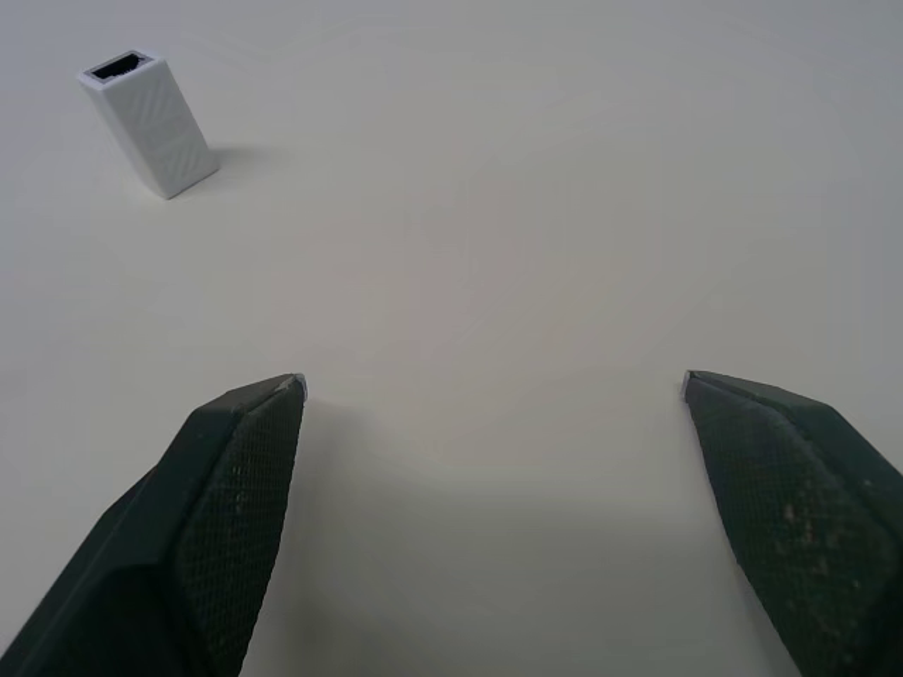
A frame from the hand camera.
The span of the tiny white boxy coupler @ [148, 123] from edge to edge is 2.0 cm.
